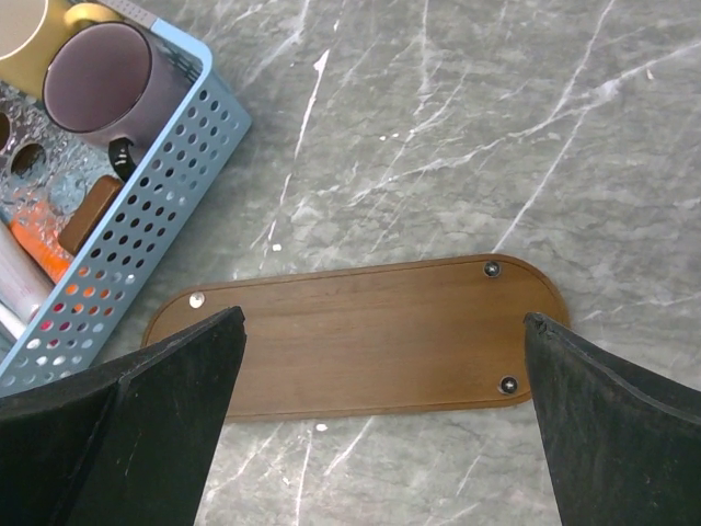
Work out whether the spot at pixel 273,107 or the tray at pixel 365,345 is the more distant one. The spot at pixel 273,107.
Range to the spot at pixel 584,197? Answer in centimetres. About 33 centimetres.
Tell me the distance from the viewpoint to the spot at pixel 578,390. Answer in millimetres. The camera is 97 millimetres from the spot at pixel 578,390.
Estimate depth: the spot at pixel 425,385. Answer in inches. Close to 12 inches.
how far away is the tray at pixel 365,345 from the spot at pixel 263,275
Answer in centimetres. approx 11 centimetres
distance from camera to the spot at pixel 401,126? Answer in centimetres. Maybe 38 centimetres.
